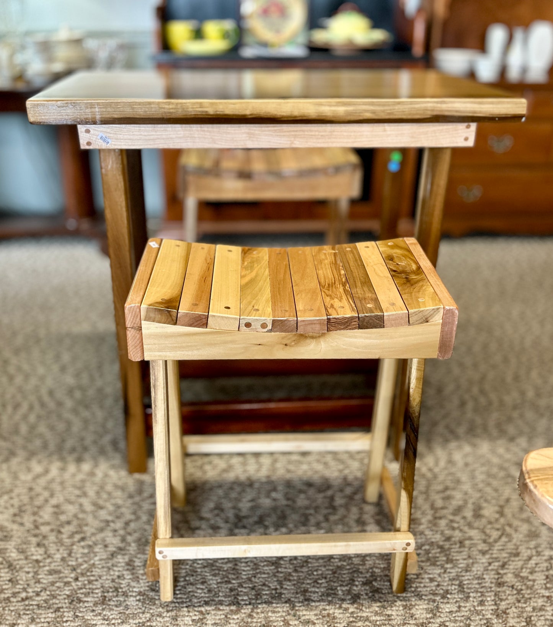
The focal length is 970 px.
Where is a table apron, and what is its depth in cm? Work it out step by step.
Position in the image: (275, 134)
Edges: (81, 138), (473, 134)
Span in pixels = √((473 - 81)² + (138 - 134)²) = 392 px
True span ≈ 75.1 cm
Depth = focal length × true span / span in pixels = 970 × 75.1 / 392 = 185.8 cm
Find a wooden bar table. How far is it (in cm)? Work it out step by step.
Position in the image: (256, 125)
Edges: (102, 178), (519, 99)
Span in pixels = √((519 - 102)² + (178 - 99)²) = 424 px
True span ≈ 82.6 cm
Depth = focal length × true span / span in pixels = 970 × 82.6 / 424 = 189.0 cm
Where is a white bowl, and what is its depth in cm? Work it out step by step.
Position in the image: (455, 60)
Edges: (434, 60), (480, 54)
Span in pixels = √((480 - 434)² + (60 - 54)²) = 46 px
True span ≈ 17.3 cm
Depth = focal length × true span / span in pixels = 970 × 17.3 / 46 = 364.8 cm
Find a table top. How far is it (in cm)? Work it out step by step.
Position in the image: (268, 99)
Edges: (27, 103), (523, 99)
Span in pixels = √((523 - 27)² + (103 - 99)²) = 496 px
True span ≈ 95.3 cm
Depth = focal length × true span / span in pixels = 970 × 95.3 / 496 = 186.4 cm
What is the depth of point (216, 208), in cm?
360.8
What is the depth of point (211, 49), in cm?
348.7
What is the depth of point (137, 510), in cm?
208.1
